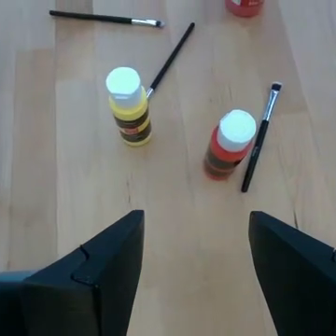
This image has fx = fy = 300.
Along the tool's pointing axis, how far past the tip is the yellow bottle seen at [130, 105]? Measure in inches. 6.1in
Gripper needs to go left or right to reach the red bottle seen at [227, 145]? right
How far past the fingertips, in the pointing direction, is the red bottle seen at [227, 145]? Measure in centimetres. 12.6cm
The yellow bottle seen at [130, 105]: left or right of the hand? left
